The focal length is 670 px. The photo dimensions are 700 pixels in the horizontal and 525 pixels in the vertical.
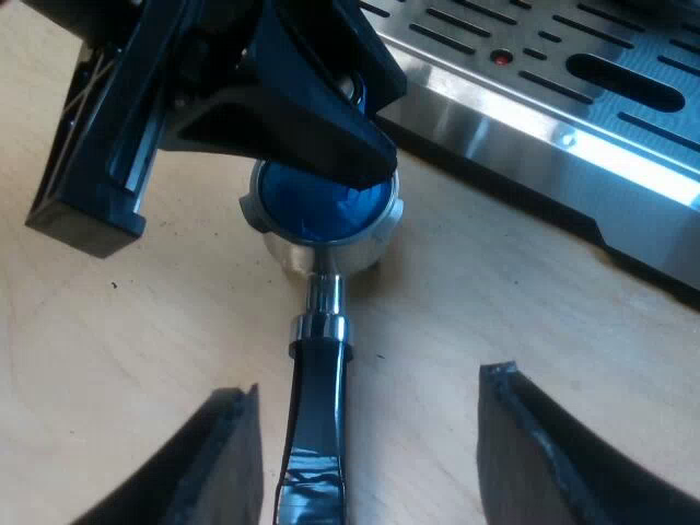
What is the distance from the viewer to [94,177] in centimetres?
14.4

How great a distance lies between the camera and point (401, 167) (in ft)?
1.171

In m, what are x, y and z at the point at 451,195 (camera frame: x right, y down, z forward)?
(0.047, -0.041, 0.347)

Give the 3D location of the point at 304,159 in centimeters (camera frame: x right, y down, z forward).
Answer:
(-1.8, -3.7, 21.4)

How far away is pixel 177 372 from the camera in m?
0.292

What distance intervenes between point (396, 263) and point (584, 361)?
0.096m

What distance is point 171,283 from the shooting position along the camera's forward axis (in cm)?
31.7

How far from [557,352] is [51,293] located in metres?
0.233

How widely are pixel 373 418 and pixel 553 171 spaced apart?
13.6 cm

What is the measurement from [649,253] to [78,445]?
255 millimetres

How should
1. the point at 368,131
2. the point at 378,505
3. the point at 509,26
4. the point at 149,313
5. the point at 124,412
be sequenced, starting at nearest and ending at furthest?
the point at 368,131
the point at 378,505
the point at 124,412
the point at 149,313
the point at 509,26

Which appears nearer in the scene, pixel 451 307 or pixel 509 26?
pixel 451 307

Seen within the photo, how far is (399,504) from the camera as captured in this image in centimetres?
26.1

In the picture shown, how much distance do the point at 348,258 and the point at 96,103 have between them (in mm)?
128

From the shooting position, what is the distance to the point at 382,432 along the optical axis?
277mm

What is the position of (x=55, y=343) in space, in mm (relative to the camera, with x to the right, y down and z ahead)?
(-135, 31, 299)

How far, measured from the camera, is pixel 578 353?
11.68 inches

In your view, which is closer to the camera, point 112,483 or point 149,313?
point 112,483

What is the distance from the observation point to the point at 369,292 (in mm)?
314

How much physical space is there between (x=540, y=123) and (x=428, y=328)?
10.5 cm

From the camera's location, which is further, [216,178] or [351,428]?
[216,178]

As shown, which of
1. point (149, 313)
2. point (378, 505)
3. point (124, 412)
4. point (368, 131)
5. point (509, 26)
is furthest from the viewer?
point (509, 26)

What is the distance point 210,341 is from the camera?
30.0cm
